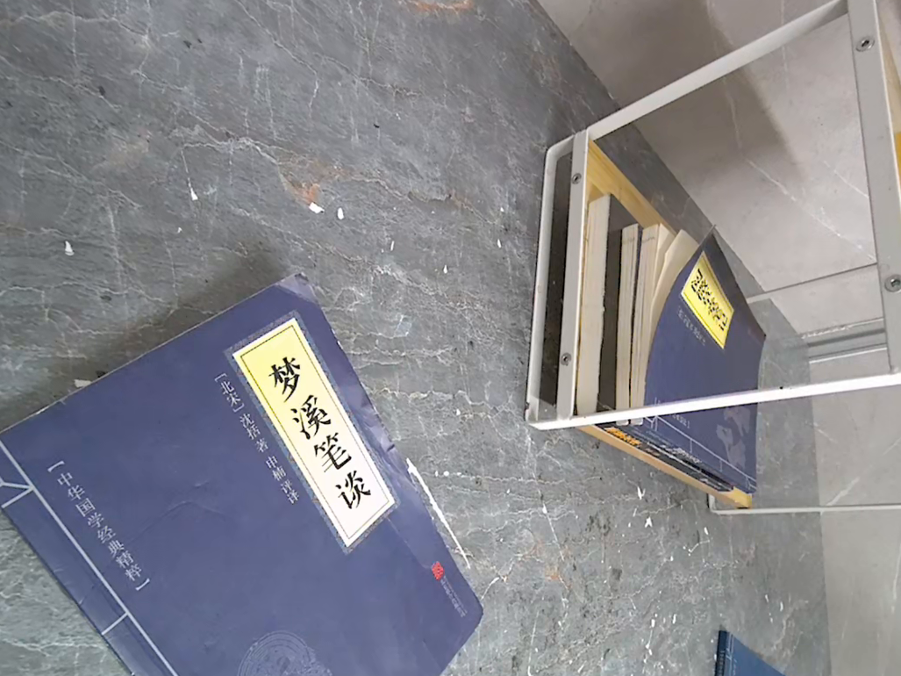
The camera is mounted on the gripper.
How wide is the yellow label at (278,363), so I know how far to open the claw (centimeters)?
3.0 cm.
Distance of the yellow label at (278,363) relative to the navy book at (208,491) (centimeters)?
5.6 cm.
What is the true length of the yellow label at (278,363), not its size in pixels (centimeters)?
9.4 cm.
Say the depth of the navy book at (208,491). (in centimeters)
22.7 cm.
